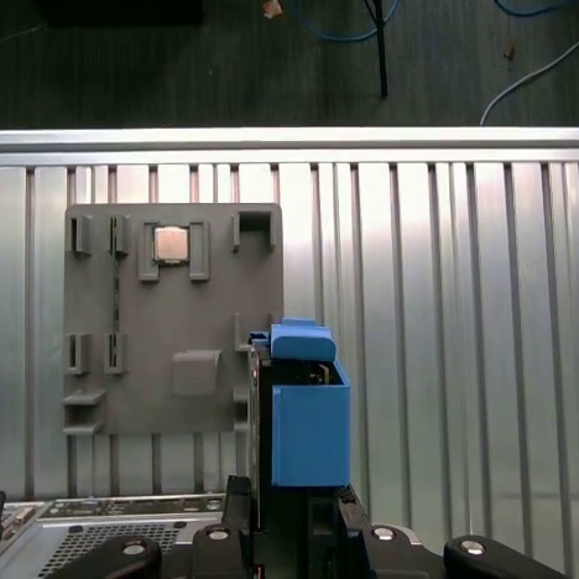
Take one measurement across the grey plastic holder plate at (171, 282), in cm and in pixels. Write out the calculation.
Real span ≈ 21.4 cm
Edges: (173, 204), (173, 432)
Span in the image = 432 - 204 = 228 px
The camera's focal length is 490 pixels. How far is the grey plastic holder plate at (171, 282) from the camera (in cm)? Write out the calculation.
Depth = focal length · real span / span in the image = 490 · 21.4 / 228 = 46.0 cm
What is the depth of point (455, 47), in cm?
137.2
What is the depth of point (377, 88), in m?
1.344
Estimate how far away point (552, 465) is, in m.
0.475
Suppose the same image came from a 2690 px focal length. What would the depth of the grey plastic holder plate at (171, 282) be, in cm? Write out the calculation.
Depth = focal length · real span / span in the image = 2690 · 21.4 / 228 = 252.5 cm
